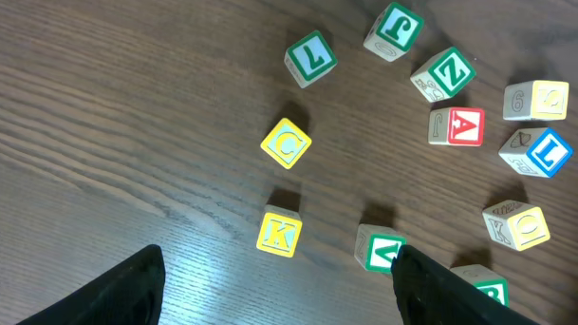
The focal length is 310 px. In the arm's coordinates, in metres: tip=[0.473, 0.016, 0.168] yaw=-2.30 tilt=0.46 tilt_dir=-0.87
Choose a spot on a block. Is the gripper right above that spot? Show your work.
Block: pixel (536, 152)
Where the gripper would land: (262, 192)
Error right in the picture ≈ 0.221 m
Error up in the picture ≈ 0.036 m
Picture right, in the arm's axes = (cos(yaw), sin(yaw)) = (cos(-2.30), sin(-2.30)) = (-0.666, -0.746)
Picture up, in the arm's axes = (-sin(yaw), cos(yaw)) = (0.746, -0.666)
Move = error right · picture right + error up · picture up = 0.221 · (-0.666, -0.746) + 0.036 · (0.746, -0.666) = (-0.120, -0.189) m
New position = tip + move = (0.473, 0.016) + (-0.120, -0.189) = (0.353, -0.173) m
Distance to move = √((-0.120)² + (-0.189)²) = 0.224 m
Lined up (within 0.02 m)? 0.224 ≥ 0.02, so no
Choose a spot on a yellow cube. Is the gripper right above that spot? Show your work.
Yellow cube: pixel (286, 143)
Where the gripper would land: (262, 192)
Error right in the picture ≈ 0.017 m
Error up in the picture ≈ 0.041 m
Picture right, in the arm's axes = (cos(yaw), sin(yaw)) = (cos(-2.30), sin(-2.30)) = (-0.666, -0.746)
Picture up, in the arm's axes = (-sin(yaw), cos(yaw)) = (0.746, -0.666)
Move = error right · picture right + error up · picture up = 0.017 · (-0.666, -0.746) + 0.041 · (0.746, -0.666) = (0.019, -0.040) m
New position = tip + move = (0.473, 0.016) + (0.019, -0.040) = (0.492, -0.024) m
Distance to move = √(0.019² + (-0.040)²) = 0.044 m
Lined up (within 0.02 m)? 0.044 ≥ 0.02, so no
